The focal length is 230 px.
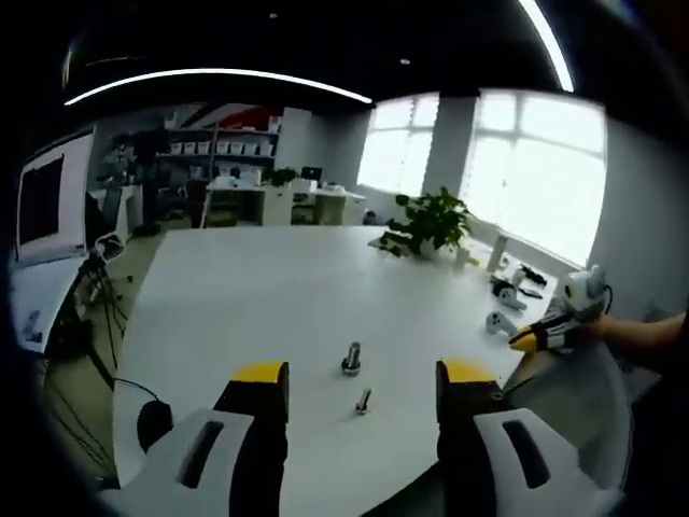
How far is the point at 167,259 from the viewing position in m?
0.595

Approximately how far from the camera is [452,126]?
8.289 ft

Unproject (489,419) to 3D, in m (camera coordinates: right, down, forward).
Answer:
(0.044, 0.054, 0.055)

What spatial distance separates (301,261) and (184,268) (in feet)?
1.398

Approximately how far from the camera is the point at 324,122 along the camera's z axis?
16.807 feet

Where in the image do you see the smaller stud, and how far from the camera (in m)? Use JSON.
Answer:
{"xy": [364, 402], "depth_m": 0.301}

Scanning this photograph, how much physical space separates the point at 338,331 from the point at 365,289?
23.0 centimetres

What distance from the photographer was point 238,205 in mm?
4209

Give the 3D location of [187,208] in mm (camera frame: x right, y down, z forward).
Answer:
(-3721, -1179, 3797)

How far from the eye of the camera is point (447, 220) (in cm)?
102.8

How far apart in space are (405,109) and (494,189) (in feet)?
7.326

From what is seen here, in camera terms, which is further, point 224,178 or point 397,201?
point 224,178

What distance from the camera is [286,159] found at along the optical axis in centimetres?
502.3

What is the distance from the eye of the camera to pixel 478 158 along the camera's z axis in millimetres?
2338

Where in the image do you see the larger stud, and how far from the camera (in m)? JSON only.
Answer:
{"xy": [351, 359], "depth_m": 0.372}

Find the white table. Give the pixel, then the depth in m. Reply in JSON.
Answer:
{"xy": [269, 291], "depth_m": 0.584}

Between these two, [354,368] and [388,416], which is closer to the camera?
[388,416]

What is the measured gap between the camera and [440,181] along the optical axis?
9.243ft

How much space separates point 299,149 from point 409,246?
5199 mm

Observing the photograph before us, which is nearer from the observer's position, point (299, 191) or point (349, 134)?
point (299, 191)
